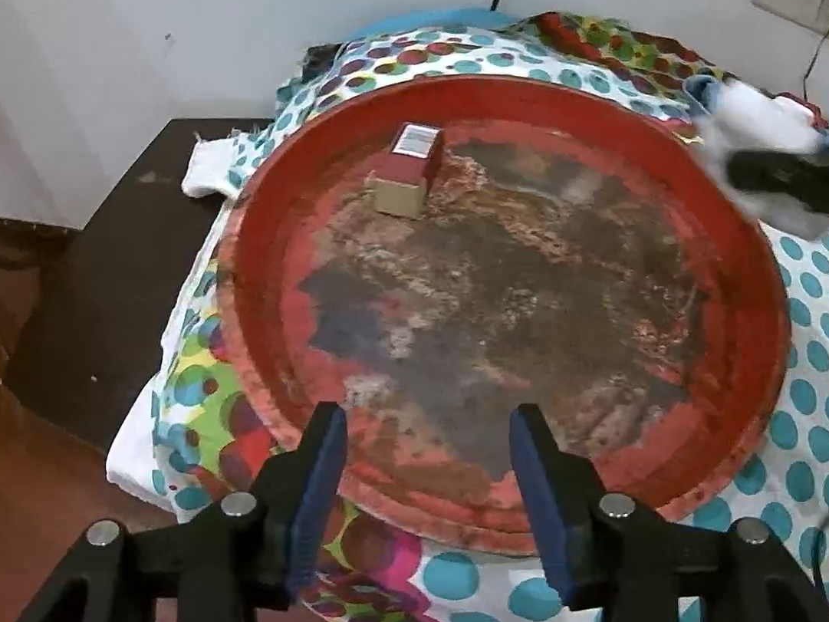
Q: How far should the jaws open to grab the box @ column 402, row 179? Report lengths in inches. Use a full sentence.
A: The box @ column 402, row 179 is roughly 1.3 inches across.
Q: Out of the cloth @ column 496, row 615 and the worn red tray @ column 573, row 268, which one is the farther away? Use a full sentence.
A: Of the cloth @ column 496, row 615 and the worn red tray @ column 573, row 268, the one farther from the camera is the worn red tray.
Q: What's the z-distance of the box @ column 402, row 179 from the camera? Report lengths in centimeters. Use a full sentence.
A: The depth of the box @ column 402, row 179 is 28.0 centimeters.
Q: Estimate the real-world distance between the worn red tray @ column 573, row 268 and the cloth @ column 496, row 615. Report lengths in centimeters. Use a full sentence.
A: Measured point to point, the worn red tray @ column 573, row 268 and the cloth @ column 496, row 615 are 19.8 centimeters apart.
